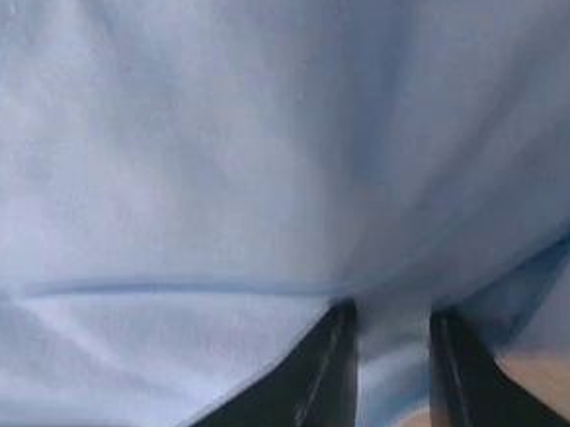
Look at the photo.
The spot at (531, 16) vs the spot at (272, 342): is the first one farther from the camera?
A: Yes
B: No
B
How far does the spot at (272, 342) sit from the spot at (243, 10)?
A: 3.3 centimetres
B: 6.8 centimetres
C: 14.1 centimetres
B
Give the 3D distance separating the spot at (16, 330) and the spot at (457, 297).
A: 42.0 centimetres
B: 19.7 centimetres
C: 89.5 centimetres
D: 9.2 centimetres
D
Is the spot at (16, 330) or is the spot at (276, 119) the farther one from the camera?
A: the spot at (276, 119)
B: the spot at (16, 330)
B
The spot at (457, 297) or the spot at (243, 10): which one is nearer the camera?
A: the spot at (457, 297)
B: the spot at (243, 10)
B
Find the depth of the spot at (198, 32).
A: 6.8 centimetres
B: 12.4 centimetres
B
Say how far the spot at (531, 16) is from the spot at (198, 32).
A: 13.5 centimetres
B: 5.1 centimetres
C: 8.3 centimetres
B
